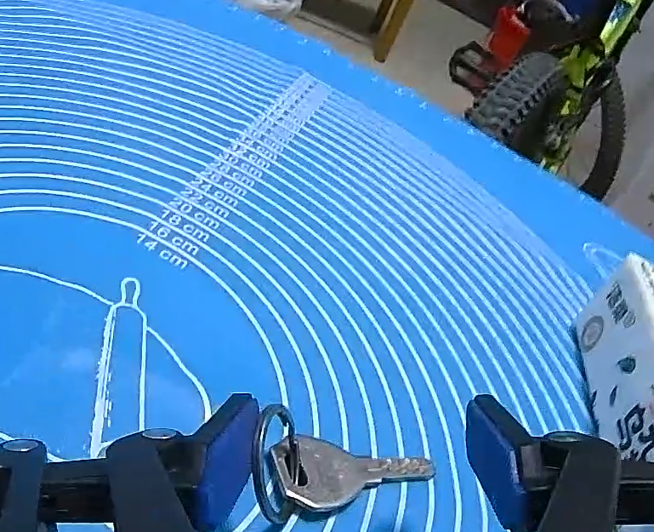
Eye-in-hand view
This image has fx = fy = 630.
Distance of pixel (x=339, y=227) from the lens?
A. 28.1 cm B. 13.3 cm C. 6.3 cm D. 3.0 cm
A
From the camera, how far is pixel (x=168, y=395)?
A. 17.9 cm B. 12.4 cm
A
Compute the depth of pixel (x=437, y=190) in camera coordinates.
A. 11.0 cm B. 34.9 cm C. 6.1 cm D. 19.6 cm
B
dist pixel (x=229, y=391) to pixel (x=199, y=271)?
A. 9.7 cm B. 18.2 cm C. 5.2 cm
C
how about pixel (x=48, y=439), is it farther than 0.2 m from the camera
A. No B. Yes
A
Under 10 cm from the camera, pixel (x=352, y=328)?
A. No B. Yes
A
